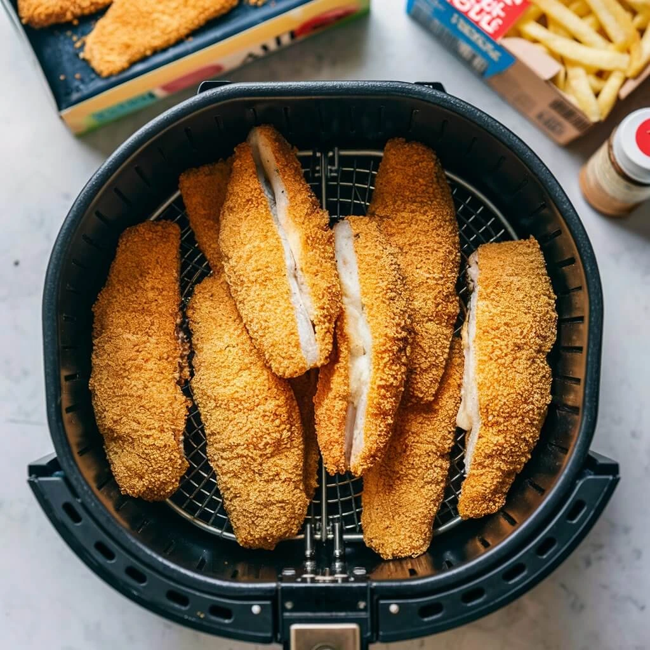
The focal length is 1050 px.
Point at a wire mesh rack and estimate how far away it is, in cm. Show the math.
Pixel: (340, 201)
Opposite edges: (233, 536), (379, 153)
Size in pixels = √((379 − 233)² + (536 − 153)²) = 410 px
True size ≈ 21.5 cm
Distance from the camera = focal length × true size / size in pixels = 1050 × 21.5 / 410 = 55.1 cm
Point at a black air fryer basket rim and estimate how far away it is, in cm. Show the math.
Pixel: (324, 92)
Opposite edges: (47, 292), (600, 331)
Size in pixels = √((600 − 47)² + (331 − 292)²) = 554 px
True size ≈ 25.5 cm
Distance from the camera = focal length × true size / size in pixels = 1050 × 25.5 / 554 = 48.3 cm
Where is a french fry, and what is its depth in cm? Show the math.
Pixel: (576, 49)
Opposite edges: (519, 27), (626, 68)
Size in pixels = √((626 − 519)² + (68 − 27)²) = 115 px
True size ≈ 5.8 cm
Distance from the camera = focal length × true size / size in pixels = 1050 × 5.8 / 115 = 53.0 cm
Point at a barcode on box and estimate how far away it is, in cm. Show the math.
Pixel: (570, 114)
Opposite edges: (551, 101), (588, 128)
Size in pixels = √((588 − 551)² + (128 − 101)²) = 46 px
True size ≈ 2.3 cm
Distance from the camera = focal length × true size / size in pixels = 1050 × 2.3 / 46 = 52.5 cm
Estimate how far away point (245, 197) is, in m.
0.51
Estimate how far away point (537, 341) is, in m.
0.51
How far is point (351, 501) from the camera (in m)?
0.55
